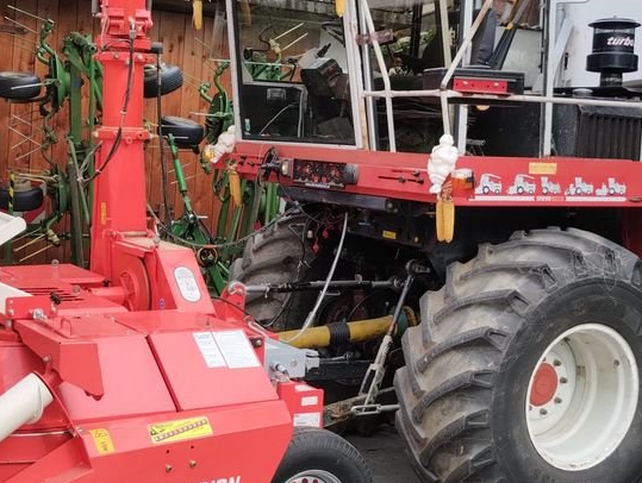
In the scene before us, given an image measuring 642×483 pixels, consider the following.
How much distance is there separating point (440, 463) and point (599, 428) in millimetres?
929

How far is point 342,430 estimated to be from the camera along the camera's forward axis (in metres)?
5.80

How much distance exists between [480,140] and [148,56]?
1592mm

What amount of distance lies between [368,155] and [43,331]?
6.03 feet

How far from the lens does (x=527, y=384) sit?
4.26 m

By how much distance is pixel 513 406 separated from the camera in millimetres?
4195

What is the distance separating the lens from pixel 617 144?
5.19 metres

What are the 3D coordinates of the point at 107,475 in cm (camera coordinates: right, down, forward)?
(-62, 68, 306)

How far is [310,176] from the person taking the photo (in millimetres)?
4880

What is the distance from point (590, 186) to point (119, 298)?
82.3 inches

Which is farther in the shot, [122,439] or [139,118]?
[139,118]

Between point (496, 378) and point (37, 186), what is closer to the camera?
point (496, 378)

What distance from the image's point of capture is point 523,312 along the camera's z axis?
422 centimetres

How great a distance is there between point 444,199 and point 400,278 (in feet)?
3.87

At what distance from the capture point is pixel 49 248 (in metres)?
8.87

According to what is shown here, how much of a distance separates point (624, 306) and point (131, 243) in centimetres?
207

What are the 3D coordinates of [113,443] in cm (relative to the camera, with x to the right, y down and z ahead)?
(-61, 59, 311)

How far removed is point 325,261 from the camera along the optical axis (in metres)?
5.82

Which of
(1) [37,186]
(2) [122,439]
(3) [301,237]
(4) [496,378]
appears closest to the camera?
(2) [122,439]

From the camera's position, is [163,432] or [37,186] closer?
[163,432]

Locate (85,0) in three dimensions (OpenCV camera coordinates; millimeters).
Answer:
(-2128, -2170, 9653)

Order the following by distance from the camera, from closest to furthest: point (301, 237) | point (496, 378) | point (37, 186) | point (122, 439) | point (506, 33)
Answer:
point (122, 439)
point (496, 378)
point (506, 33)
point (301, 237)
point (37, 186)

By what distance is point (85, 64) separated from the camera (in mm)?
8051
